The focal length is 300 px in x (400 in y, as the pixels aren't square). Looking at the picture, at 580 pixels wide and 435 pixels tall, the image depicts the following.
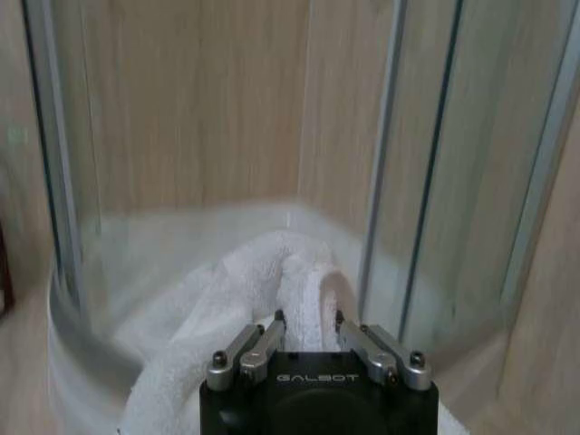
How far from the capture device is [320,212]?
1201mm

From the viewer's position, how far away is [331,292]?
0.198 m

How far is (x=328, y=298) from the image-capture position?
195mm

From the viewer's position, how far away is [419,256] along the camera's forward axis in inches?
17.11

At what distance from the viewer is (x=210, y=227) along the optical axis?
111.8cm

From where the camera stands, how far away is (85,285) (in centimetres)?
56.4

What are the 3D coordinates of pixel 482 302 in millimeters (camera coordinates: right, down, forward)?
(438, 139, 681)

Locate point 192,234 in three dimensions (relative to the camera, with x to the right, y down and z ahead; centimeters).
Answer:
(-36.2, 3.2, 105.2)

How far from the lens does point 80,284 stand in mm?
547

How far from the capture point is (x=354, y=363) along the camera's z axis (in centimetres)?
13.8

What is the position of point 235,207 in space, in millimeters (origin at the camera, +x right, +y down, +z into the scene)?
(-239, -44, 1199)

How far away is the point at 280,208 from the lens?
128.0 centimetres
